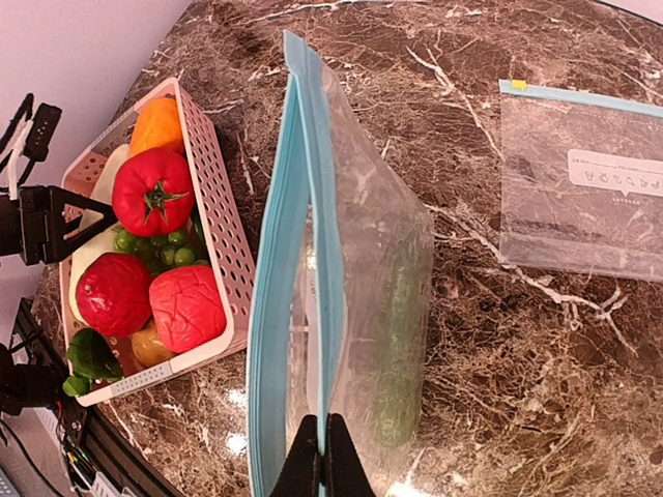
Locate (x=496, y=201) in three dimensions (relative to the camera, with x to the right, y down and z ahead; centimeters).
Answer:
(14.3, -3.9, 26.6)

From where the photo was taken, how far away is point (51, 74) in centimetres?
41.7

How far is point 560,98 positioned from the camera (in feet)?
0.86

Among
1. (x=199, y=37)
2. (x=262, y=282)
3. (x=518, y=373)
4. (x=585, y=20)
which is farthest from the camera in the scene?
(x=199, y=37)

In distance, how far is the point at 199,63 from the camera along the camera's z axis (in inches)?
17.86

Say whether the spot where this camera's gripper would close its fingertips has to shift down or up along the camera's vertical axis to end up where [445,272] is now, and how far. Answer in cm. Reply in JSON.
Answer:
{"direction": "up", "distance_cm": 3.3}

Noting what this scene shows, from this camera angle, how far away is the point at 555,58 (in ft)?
0.90

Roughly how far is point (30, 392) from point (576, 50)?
770 millimetres

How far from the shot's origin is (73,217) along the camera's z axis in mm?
317

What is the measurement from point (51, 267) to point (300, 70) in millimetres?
593

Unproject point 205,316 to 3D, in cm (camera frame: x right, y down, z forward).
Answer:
(-8.2, 4.7, 23.8)

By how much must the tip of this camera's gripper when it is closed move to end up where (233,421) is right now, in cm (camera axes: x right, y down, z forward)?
(-8.2, 10.7, 20.0)

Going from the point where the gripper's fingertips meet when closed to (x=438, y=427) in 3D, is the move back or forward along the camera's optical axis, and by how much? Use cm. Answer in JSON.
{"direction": "forward", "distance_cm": 14.3}

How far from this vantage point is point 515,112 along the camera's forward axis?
0.908 ft

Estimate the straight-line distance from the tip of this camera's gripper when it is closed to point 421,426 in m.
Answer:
0.19

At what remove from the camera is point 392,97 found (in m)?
0.32

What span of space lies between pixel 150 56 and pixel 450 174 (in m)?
0.56

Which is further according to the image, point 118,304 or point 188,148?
point 188,148

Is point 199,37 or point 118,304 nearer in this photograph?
point 118,304

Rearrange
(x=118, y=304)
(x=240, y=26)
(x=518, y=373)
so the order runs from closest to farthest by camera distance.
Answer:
(x=518, y=373) < (x=118, y=304) < (x=240, y=26)

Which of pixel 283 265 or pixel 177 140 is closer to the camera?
pixel 283 265

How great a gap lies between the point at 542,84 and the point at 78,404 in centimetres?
65.4

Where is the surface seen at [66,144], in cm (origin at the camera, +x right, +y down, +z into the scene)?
(-44.5, -18.2, 49.0)

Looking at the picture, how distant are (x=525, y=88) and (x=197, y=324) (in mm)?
350

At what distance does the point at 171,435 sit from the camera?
0.31m

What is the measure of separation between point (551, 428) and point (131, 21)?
2.681 ft

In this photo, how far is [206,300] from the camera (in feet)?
0.79
